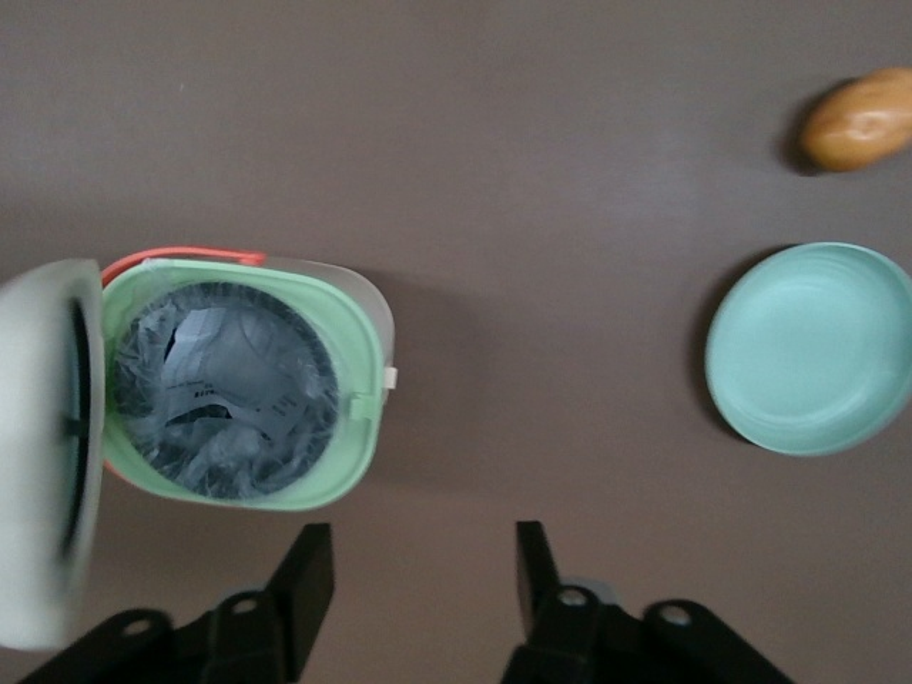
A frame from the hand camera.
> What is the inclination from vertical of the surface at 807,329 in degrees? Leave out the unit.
89
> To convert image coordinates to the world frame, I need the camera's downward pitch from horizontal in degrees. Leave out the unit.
78
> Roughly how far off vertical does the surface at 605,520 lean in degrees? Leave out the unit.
90
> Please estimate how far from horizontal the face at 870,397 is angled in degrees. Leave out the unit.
20
